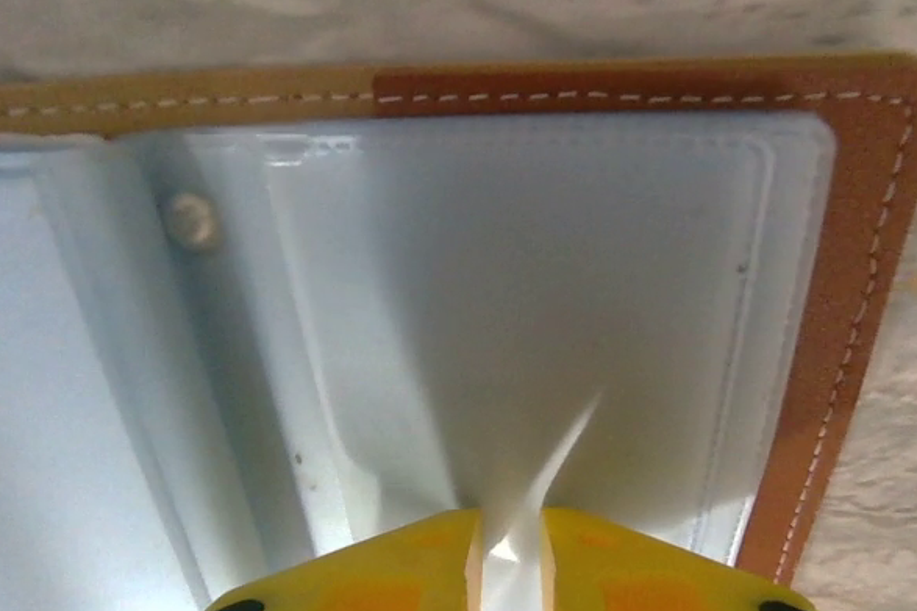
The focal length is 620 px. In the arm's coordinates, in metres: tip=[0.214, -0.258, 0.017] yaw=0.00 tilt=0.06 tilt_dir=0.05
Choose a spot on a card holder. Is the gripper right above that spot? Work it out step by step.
Card holder: at (878, 247)
Where the gripper would land: (511, 541)
Error right in the picture ≈ 0.045 m
Error up in the picture ≈ 0.047 m
Picture right, in the arm's axes = (cos(yaw), sin(yaw)) = (cos(0.00), sin(0.00)) = (1.000, 0.000)
Picture up, in the arm's axes = (-sin(yaw), cos(yaw)) = (0.000, 1.000)
Move = error right × picture right + error up × picture up = 0.045 × (1.000, 0.000) + 0.047 × (0.000, 1.000) = (0.045, 0.047) m
Goal = tip + move = (0.214, -0.258) + (0.045, 0.047) = (0.259, -0.211) m
Length of the move = √(0.045² + 0.047²) = 0.065 m
Lined up (within 0.02 m)? 0.065 ≥ 0.02, so no
